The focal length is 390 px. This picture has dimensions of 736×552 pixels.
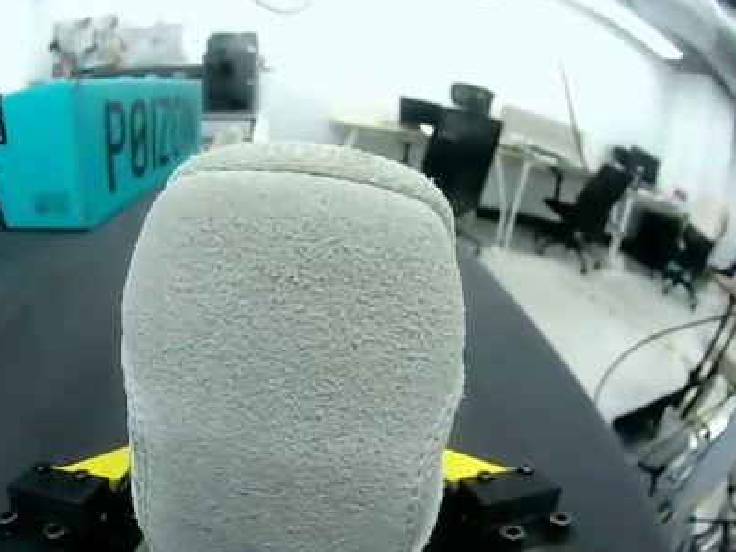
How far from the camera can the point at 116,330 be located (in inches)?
7.59

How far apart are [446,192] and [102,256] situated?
2195 millimetres

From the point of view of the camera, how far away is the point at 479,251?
105.41 inches

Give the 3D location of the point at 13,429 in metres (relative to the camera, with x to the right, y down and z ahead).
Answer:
(-0.155, 0.069, 0.109)

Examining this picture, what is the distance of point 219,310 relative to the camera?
0.197 feet

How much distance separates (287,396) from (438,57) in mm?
3442

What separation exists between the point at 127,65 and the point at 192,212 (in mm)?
3134

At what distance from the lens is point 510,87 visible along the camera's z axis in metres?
3.103

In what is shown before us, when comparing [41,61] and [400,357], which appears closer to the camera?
[400,357]

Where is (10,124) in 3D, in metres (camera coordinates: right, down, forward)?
(-0.348, -0.169, 0.246)

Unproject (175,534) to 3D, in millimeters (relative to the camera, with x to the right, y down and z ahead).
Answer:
(-35, 50, 56)

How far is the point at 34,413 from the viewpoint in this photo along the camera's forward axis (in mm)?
122

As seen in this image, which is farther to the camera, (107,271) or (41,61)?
(41,61)

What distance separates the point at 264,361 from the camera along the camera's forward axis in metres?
0.060

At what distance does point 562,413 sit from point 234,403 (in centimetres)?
20.4

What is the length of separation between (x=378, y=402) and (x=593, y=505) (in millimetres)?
158

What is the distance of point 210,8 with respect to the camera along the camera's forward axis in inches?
92.60

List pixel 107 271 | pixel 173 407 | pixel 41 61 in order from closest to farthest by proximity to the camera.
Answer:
pixel 173 407 < pixel 107 271 < pixel 41 61

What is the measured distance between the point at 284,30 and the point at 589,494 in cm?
321.8

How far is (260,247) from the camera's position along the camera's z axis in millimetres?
62

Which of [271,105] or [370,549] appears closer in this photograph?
[370,549]

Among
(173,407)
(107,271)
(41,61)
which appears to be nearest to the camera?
(173,407)

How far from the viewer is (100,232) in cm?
31.9
